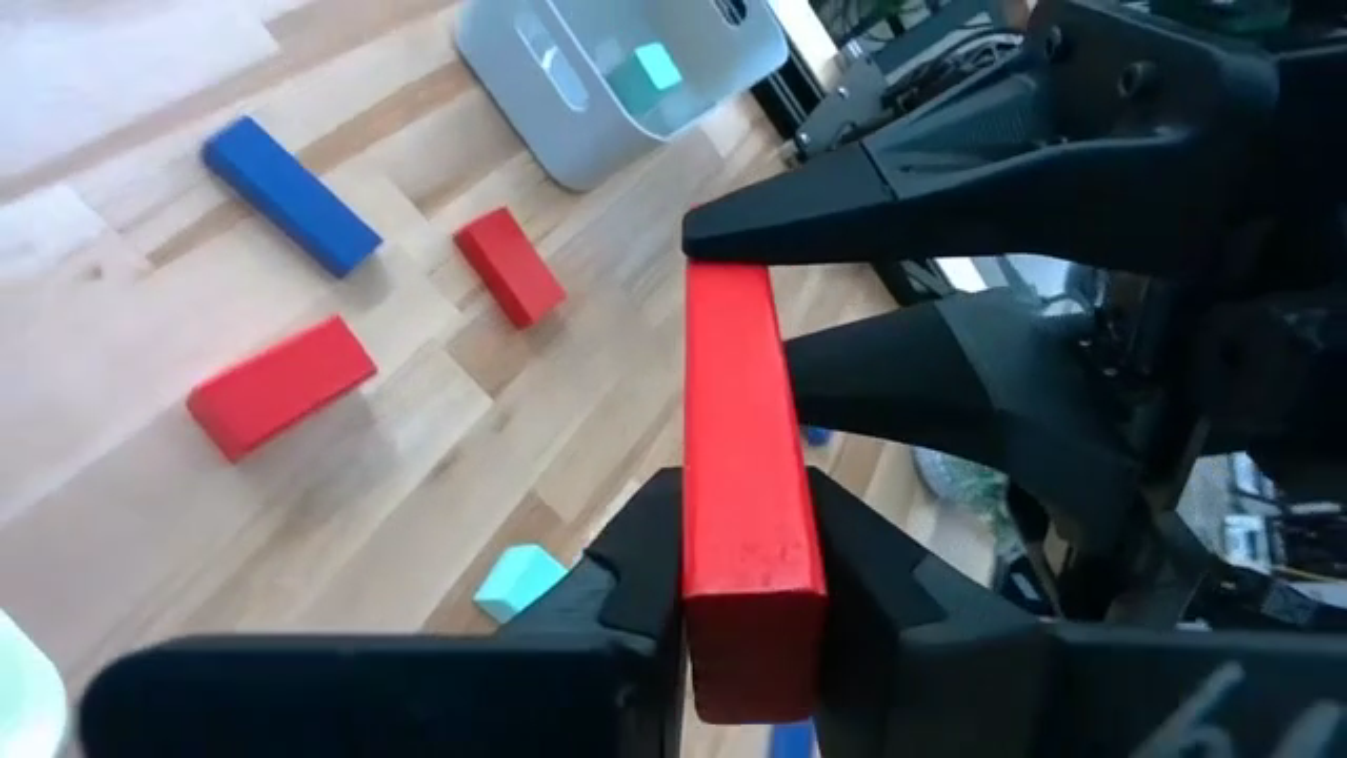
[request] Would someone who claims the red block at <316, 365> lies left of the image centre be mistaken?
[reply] no
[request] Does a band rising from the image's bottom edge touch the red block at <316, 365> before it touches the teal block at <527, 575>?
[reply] no
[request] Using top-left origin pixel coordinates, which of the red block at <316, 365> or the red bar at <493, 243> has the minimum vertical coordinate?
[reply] the red bar
